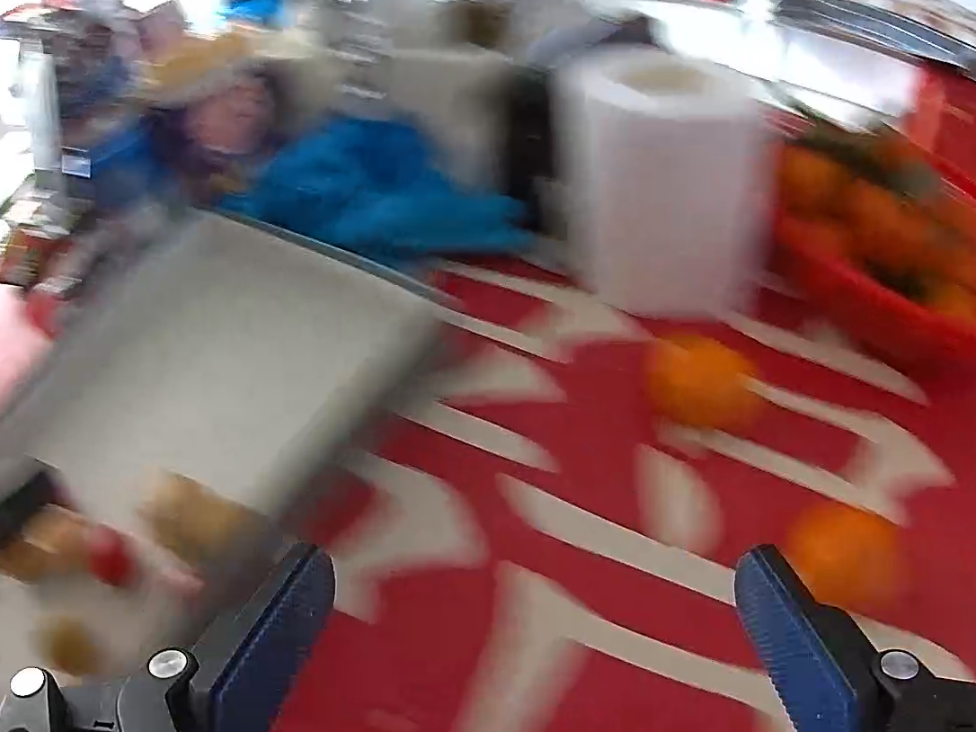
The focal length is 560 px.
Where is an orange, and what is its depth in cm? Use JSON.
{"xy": [699, 379], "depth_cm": 18.6}
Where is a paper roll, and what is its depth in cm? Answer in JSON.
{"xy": [660, 136], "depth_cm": 17.7}
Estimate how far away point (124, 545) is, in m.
0.175
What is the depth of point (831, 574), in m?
0.145
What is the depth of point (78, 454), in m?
0.215
